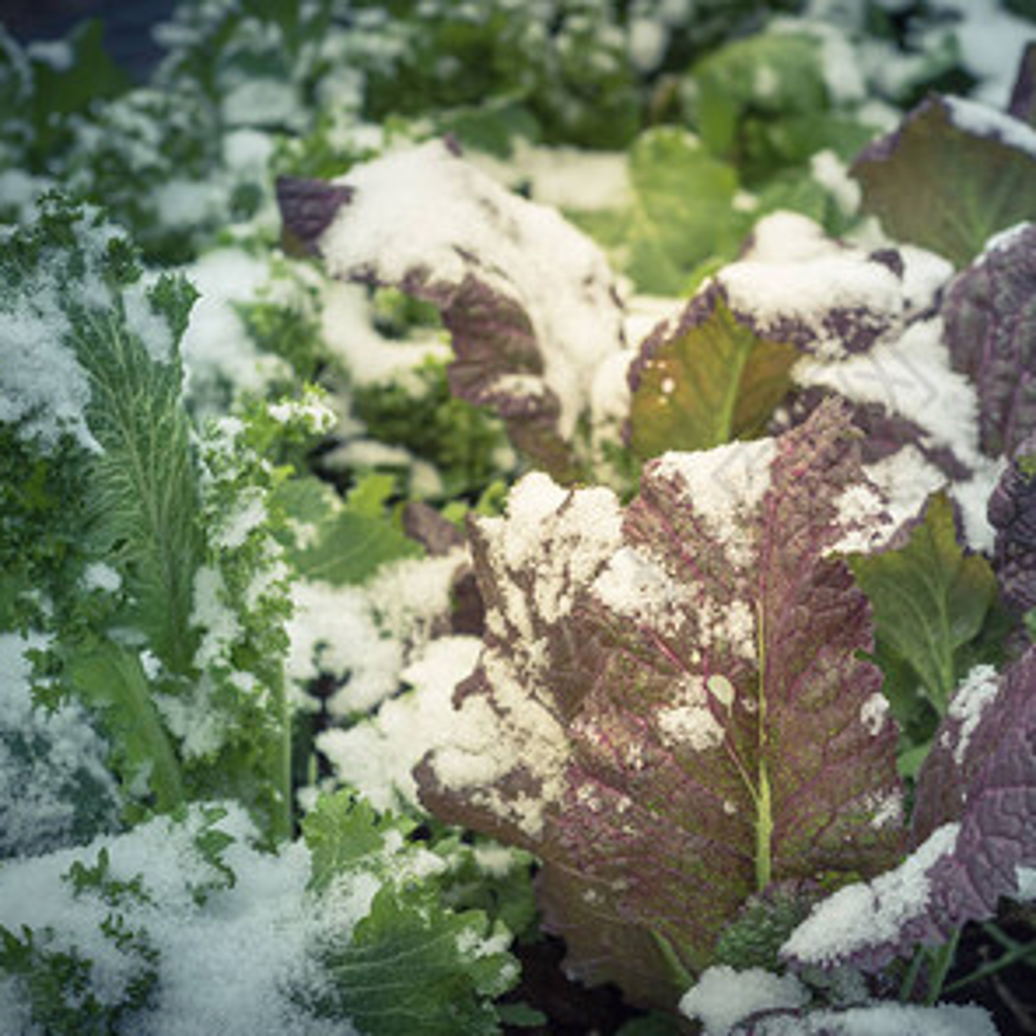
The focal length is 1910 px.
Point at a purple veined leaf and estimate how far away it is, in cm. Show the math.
Position in the image: (684, 698)
Edge pixels: (600, 978), (768, 439)
Apparent size = sqrt((768 - 600)^2 + (978 - 439)^2) = 565 px
Real size ≈ 20.1 cm
Distance = focal length * real size / apparent size = 1910 * 20.1 / 565 = 67.9 cm
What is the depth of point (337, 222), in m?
0.802
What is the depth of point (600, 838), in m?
0.681
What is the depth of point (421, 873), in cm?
68.6
